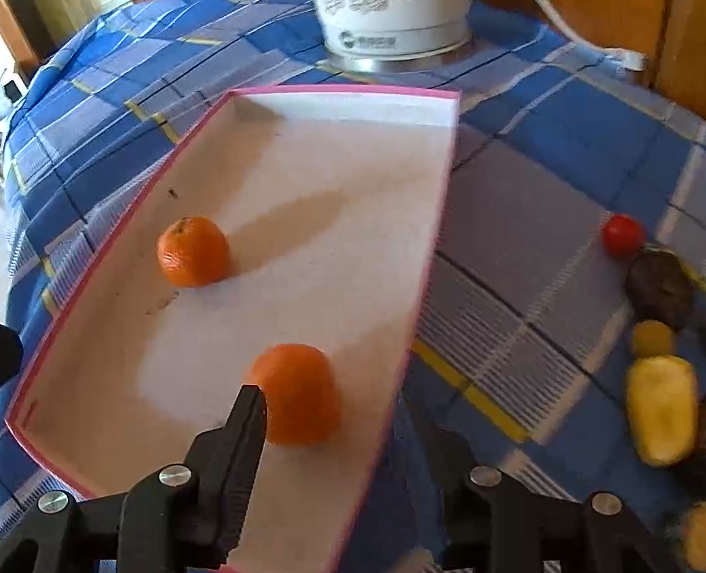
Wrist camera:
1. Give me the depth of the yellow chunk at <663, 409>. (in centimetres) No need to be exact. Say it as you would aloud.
Fourteen centimetres.
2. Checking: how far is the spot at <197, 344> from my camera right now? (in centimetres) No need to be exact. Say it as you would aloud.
Twenty centimetres.
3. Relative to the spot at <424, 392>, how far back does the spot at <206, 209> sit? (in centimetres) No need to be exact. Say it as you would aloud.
Eight centimetres.
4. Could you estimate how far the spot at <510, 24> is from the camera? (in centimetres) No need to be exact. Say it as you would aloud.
Thirty-nine centimetres.
